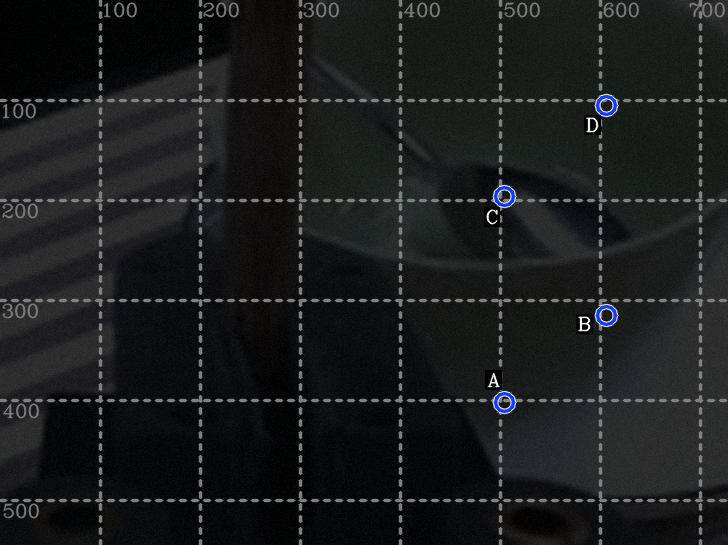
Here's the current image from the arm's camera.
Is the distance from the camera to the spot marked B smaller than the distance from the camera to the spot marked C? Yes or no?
yes
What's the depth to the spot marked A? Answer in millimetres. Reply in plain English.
The spot marked A sits about 295mm away.
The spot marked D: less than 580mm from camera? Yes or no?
yes
